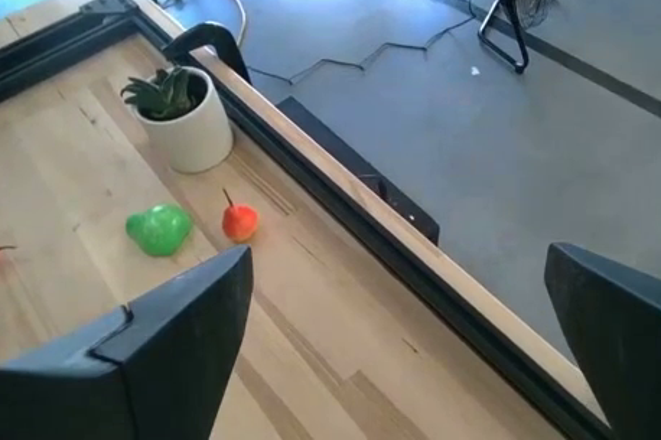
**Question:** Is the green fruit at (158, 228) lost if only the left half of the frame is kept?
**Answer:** no

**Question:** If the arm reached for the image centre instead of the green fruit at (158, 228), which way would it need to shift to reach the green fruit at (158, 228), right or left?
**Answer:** left

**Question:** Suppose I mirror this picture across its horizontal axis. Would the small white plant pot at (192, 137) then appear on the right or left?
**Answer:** left

